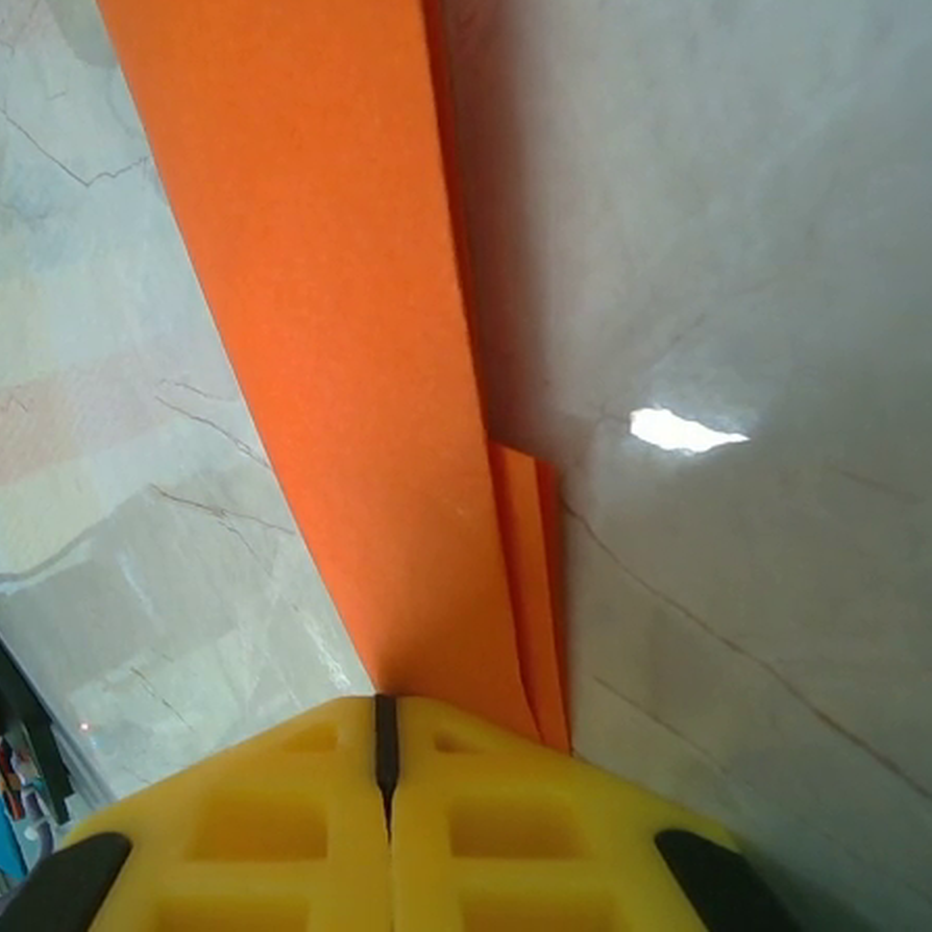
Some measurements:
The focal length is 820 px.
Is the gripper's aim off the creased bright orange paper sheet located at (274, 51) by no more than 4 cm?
no
